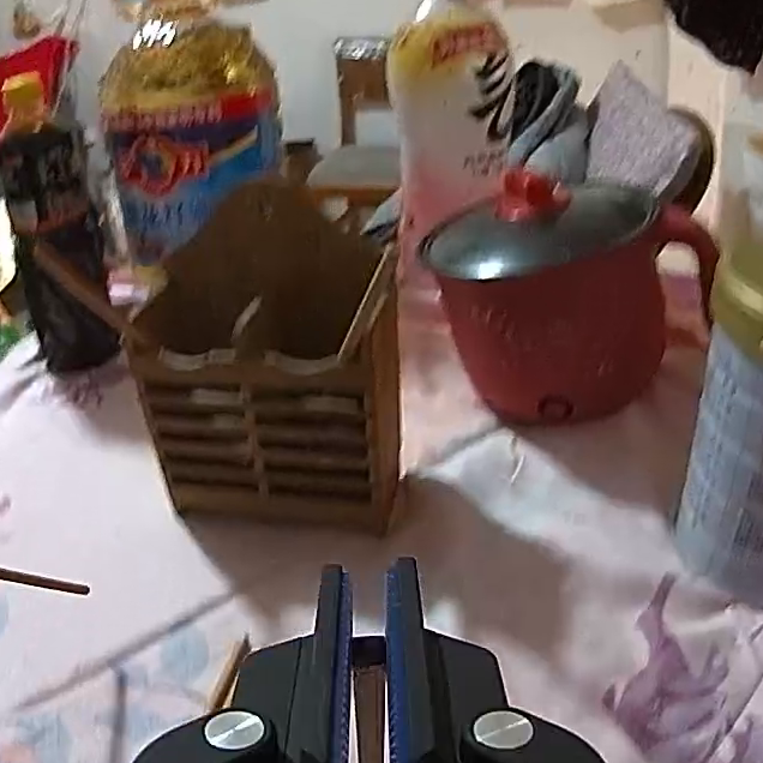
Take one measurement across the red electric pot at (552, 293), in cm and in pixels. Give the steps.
Actual size: about 16.4 cm
Edges: (502, 194), (648, 383)
Size in the image = sqrt((648 - 502)^2 + (383 - 194)^2) = 239 px
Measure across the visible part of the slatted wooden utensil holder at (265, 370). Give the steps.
Actual size: about 20.0 cm
Edges: (262, 182), (262, 518)
Size in the image = 518 - 182 = 336 px
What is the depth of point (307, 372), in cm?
38.5
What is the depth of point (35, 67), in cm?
248.5
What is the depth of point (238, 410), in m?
0.410
